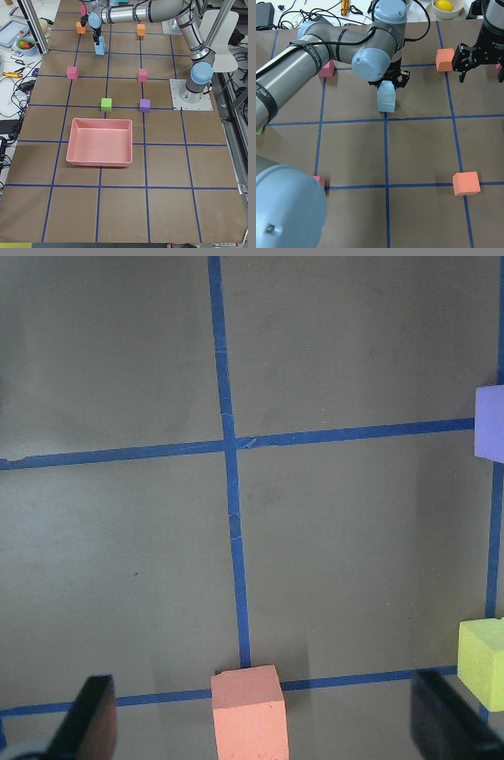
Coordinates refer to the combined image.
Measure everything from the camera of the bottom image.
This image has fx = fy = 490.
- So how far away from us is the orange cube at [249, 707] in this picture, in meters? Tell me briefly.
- The camera is separated from the orange cube at [249, 707] by 0.411 m.
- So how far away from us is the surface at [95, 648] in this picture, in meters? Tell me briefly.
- The camera is separated from the surface at [95, 648] by 0.448 m.
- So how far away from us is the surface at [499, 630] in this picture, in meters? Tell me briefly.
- The camera is separated from the surface at [499, 630] by 0.452 m.
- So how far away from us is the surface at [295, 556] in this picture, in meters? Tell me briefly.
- The camera is separated from the surface at [295, 556] by 0.445 m.
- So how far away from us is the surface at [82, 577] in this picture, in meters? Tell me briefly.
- The camera is separated from the surface at [82, 577] by 0.431 m.
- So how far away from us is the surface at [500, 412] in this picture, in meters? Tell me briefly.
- The camera is separated from the surface at [500, 412] by 0.393 m.
